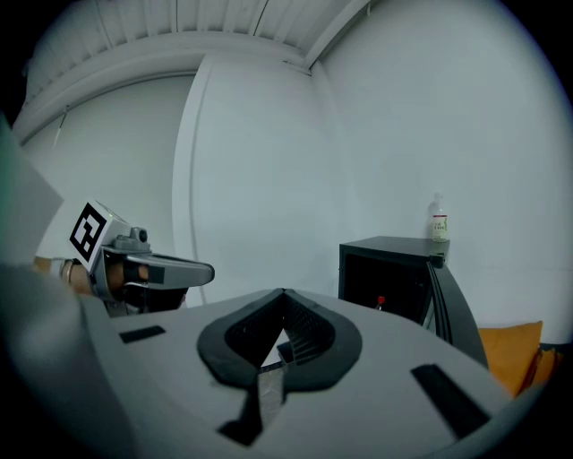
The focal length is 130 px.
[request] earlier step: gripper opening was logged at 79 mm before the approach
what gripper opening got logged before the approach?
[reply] 79 mm
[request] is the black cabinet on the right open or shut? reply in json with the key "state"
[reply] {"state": "open"}
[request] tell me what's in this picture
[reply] a wide-angle view of a white-walled room with a dark gripper in front, a second hand-held gripper with a marker cube on the left, and a black box-like cabinet or small fridge with a bottle on top on the right.
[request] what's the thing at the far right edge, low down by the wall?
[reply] it looks like an orange cushion.
[request] Checking: how far is the drink at (380, 302) from my camera right now?
[reply] 0.450 metres
